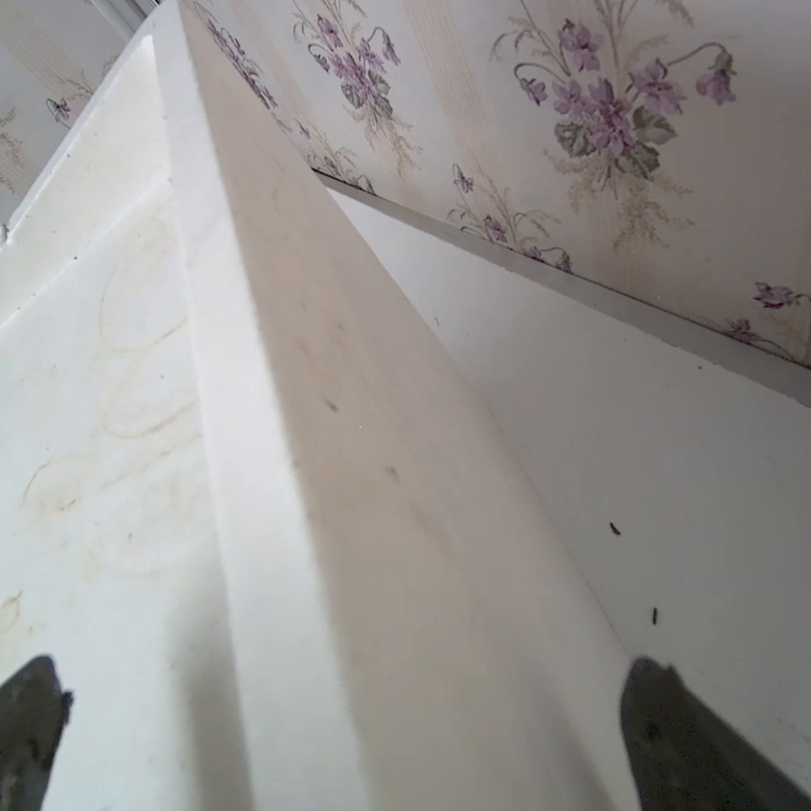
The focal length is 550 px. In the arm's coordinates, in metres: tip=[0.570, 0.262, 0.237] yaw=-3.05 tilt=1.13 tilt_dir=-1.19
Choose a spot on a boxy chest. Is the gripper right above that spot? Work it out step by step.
Boxy chest: pixel (266, 398)
Where the gripper would land: (591, 744)
Error right in the picture ≈ 0.009 m (measured in the arm's xy plane; from this camera angle, the point appears left of the landing spot)
Error up in the picture ≈ 0.033 m
Picture right, in the arm's axes = (cos(yaw), sin(yaw)) = (cos(-3.05), sin(-3.05)) = (-0.996, -0.091)
Picture up, in the arm's axes = (-sin(yaw), cos(yaw)) = (0.091, -0.996)
Move = error right × picture right + error up × picture up = 0.009 × (-0.996, -0.091) + 0.033 × (0.091, -0.996) = (-0.006, -0.034) m
New position = tip + move = (0.570, 0.262) + (-0.006, -0.034) = (0.564, 0.228) m
Distance to move = √((-0.006)² + (-0.034)²) = 0.035 m
Lined up (within 0.02 m)? 0.035 ≥ 0.02, so no
